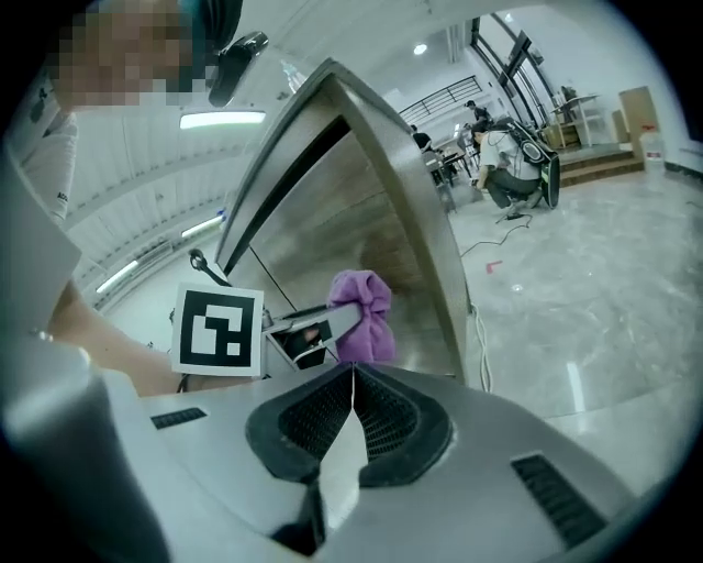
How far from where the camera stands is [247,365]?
0.098 metres

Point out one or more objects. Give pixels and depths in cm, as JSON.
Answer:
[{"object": "cloth", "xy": [365, 313], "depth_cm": 20.6}, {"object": "cabinet door", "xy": [363, 220], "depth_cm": 20.4}]

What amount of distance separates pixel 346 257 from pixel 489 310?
693mm

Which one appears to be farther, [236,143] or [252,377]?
[236,143]

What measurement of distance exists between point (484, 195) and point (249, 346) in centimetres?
287.4

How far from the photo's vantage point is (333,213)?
0.220m

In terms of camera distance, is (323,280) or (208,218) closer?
(323,280)

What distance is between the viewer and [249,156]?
2370mm

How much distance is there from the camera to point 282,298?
0.448 m

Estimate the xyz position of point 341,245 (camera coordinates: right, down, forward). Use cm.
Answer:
(-1.8, -5.1, 24.5)

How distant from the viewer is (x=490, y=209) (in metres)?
1.467

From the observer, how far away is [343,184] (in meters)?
0.188

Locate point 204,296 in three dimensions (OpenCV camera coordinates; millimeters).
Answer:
(-103, 11, 93)

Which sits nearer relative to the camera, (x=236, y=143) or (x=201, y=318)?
(x=201, y=318)

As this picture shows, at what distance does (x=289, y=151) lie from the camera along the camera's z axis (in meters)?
0.186

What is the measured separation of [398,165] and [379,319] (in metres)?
0.194

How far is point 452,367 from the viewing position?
0.916 feet

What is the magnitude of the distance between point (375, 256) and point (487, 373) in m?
0.537
